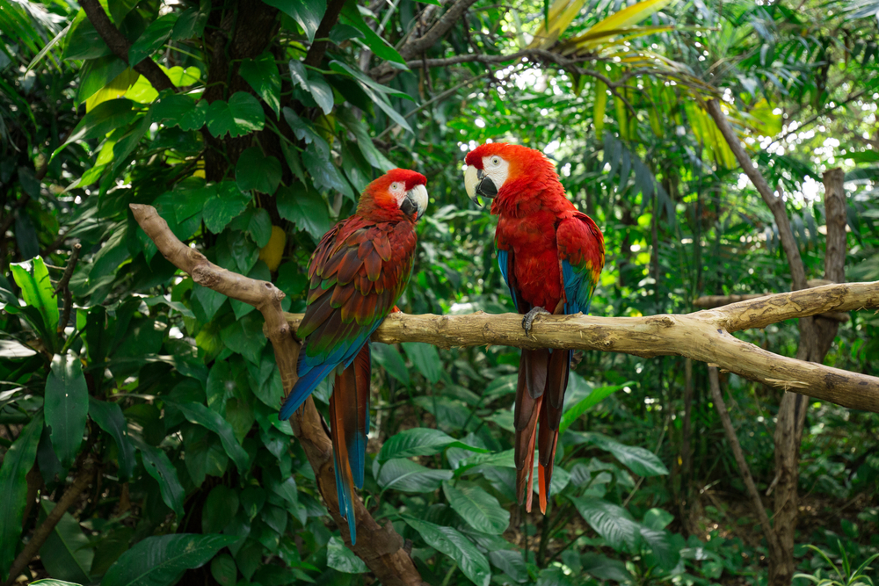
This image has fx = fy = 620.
sensor-to-scarlet macaw @ 355,314 distance	4 feet
nearer item, the spot at 315,338 vs the spot at 292,201	The spot at 315,338
the spot at 199,440 depth	5 feet
